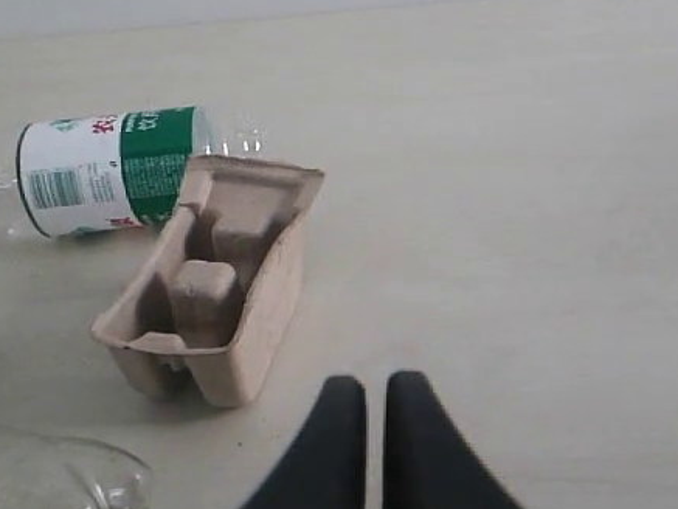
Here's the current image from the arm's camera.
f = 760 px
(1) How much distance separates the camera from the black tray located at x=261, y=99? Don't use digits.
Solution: Can't see any black tray.
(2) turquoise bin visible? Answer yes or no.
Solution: No.
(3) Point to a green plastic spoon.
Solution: Not in the image.
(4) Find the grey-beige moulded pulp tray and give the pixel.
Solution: x=217, y=281
